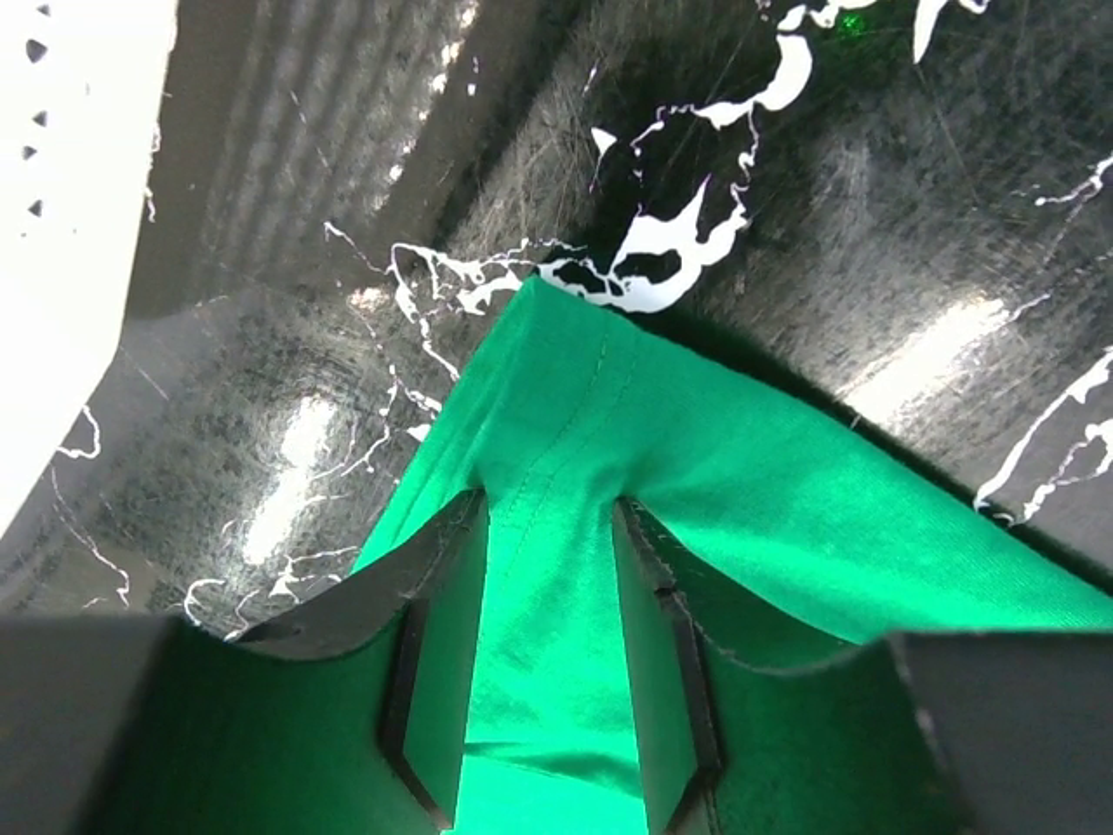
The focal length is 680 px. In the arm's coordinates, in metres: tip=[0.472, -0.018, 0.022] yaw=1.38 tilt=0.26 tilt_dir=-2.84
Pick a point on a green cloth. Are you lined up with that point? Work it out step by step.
Green cloth: pixel (574, 413)
Where the gripper would land: (551, 506)
Error right in the picture: about 0.004 m
Error up in the picture: about 0.024 m
Picture right, in the arm's axes = (cos(yaw), sin(yaw)) = (cos(1.38), sin(1.38)) = (0.190, 0.982)
Picture up, in the arm's axes = (-sin(yaw), cos(yaw)) = (-0.982, 0.190)
Move = error right * picture right + error up * picture up = 0.004 * (0.190, 0.982) + 0.024 * (-0.982, 0.190) = (-0.023, 0.008) m
Target = tip + move = (0.472, -0.018) + (-0.023, 0.008) = (0.449, -0.010) m
Distance to move = sqrt((-0.023)^2 + 0.008^2) = 0.024 m
Lined up (within 0.02 m)? 0.024 >= 0.02, so no
